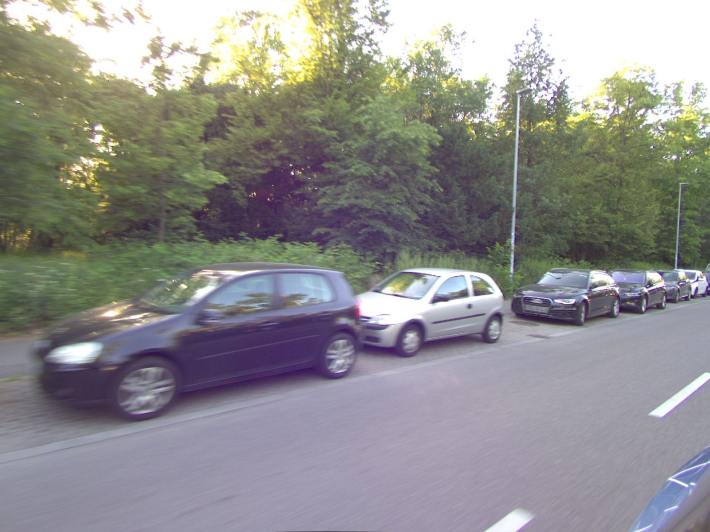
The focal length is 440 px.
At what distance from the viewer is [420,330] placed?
761 cm

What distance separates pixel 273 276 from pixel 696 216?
190ft

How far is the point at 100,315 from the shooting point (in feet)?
15.2

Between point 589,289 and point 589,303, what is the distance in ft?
1.19

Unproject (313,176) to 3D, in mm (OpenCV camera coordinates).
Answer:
(-1916, -3911, 19926)

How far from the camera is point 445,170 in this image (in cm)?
2033

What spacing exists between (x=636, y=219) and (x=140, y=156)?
30.5 meters

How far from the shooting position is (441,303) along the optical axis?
795cm

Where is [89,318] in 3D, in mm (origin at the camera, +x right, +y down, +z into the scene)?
(-2784, 532, 4463)

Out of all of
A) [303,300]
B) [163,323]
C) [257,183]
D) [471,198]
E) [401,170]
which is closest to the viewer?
[163,323]

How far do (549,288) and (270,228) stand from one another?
17106 millimetres

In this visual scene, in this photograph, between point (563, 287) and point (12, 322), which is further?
point (563, 287)

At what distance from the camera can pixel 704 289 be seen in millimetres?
24862

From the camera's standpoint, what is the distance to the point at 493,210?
20.6 m

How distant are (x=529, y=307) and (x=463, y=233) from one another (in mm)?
6595

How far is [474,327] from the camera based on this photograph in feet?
28.4

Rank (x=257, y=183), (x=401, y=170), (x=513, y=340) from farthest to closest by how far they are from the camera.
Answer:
(x=257, y=183), (x=401, y=170), (x=513, y=340)

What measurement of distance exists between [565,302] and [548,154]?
17187mm

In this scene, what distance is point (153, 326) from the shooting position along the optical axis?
434 centimetres

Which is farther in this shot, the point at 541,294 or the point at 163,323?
the point at 541,294

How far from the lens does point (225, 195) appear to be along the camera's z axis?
20.5 metres

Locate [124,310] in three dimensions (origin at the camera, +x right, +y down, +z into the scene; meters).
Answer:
(-2.54, 0.47, 4.71)

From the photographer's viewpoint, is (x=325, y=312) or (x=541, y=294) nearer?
(x=325, y=312)
